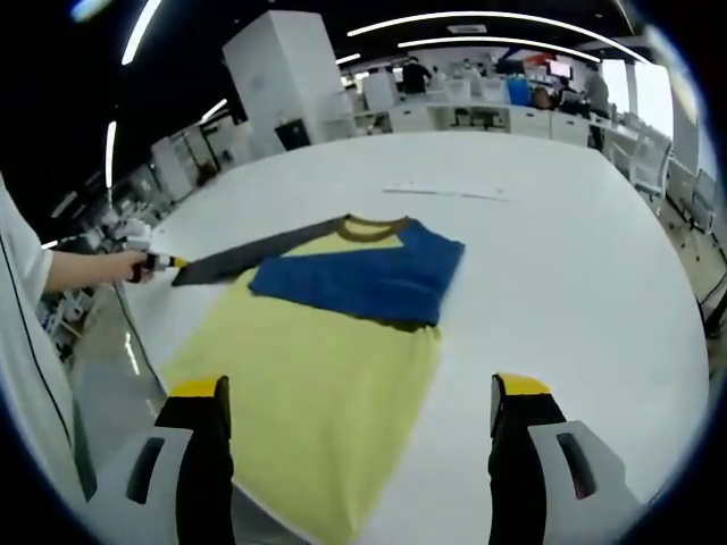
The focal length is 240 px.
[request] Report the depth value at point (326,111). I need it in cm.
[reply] Approximately 249.7 cm.
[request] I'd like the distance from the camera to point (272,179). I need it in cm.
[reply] Close to 88.0 cm.
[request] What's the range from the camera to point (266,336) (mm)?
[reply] Roughly 296 mm.
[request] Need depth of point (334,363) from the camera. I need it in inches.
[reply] Approximately 9.6 in.
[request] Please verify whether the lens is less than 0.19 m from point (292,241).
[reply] no
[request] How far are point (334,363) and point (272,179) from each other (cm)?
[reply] Roughly 85.8 cm.
